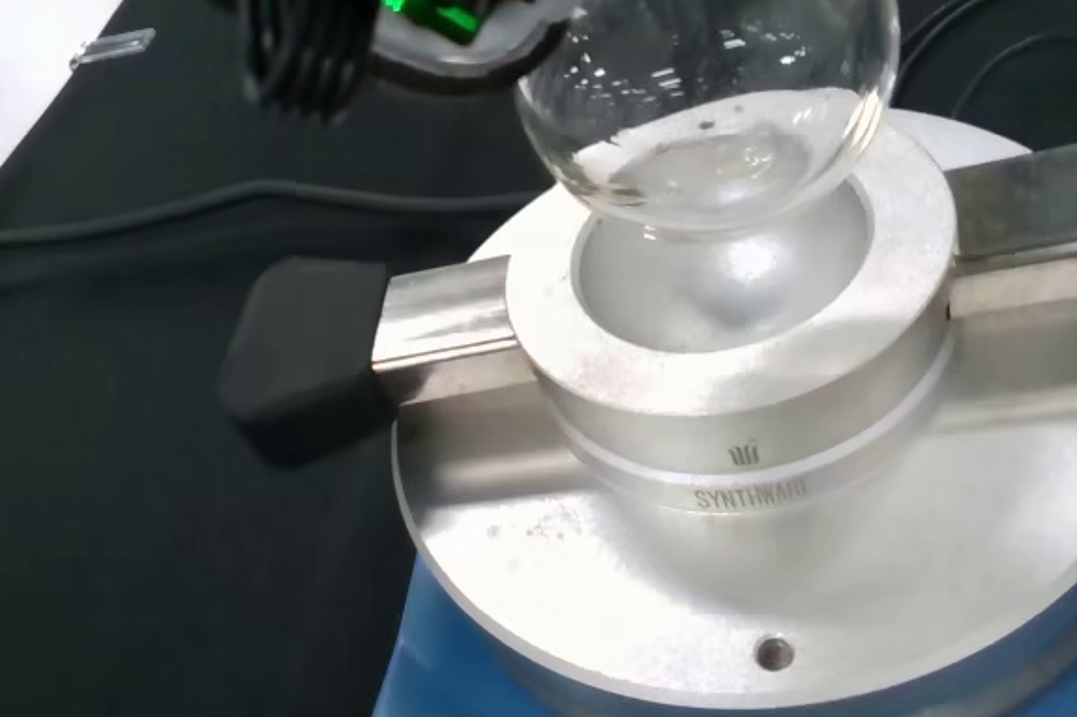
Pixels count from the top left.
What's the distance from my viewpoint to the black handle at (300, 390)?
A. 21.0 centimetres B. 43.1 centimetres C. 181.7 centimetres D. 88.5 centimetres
A.

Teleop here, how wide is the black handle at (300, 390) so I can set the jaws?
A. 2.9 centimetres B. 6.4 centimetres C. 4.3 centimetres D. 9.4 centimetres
A.

